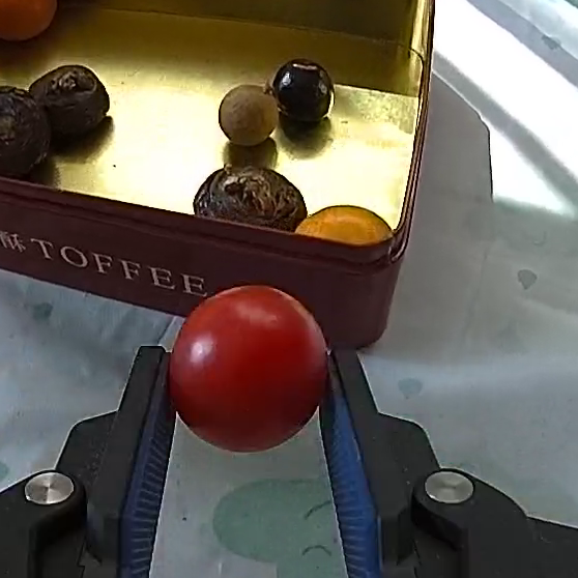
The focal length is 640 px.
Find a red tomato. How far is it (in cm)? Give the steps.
Position in the image: (251, 358)
Endpoints: (211, 443), (285, 295)
Span in the image = sqrt((285 - 211)**2 + (443 - 295)**2) = 165 px
Real span ~ 2.9 cm
Distance from the camera = focal length * real span / span in the image = 640 * 2.9 / 165 = 11.2 cm
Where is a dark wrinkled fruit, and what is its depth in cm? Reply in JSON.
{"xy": [3, 134], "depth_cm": 24.2}
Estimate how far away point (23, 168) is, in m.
0.247
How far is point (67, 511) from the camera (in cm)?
7.2
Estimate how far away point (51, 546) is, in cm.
6.8
